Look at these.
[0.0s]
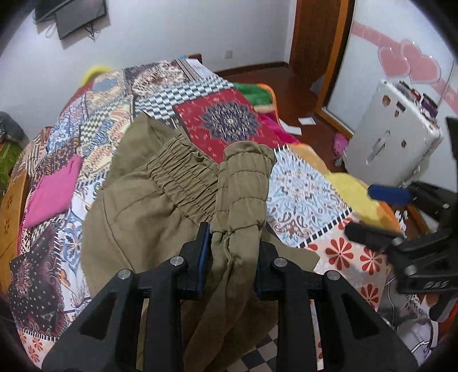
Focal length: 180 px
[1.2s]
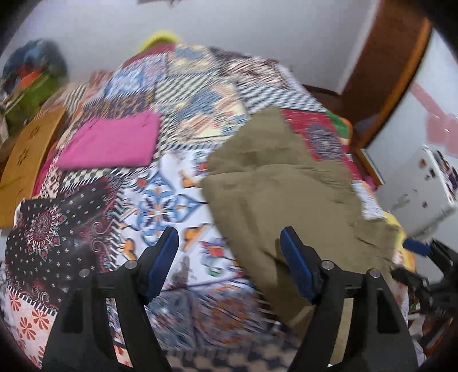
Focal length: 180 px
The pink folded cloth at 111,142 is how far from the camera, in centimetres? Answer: 29.1 centimeters
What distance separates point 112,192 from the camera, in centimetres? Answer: 22.5 centimeters
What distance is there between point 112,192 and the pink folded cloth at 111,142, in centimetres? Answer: 13.0 centimeters
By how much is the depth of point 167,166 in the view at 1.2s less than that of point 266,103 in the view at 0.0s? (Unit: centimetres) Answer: 15.3 centimeters
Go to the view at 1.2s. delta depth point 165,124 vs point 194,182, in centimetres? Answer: 12.4 centimeters
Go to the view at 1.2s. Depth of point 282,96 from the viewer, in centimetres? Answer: 40.5 centimeters
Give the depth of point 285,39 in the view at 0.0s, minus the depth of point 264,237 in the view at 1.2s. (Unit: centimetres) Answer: 141.0 centimeters
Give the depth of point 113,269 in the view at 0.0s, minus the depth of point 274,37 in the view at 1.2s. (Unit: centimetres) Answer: -103.0 centimeters
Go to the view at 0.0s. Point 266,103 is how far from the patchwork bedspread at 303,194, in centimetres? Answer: 27.4 centimeters
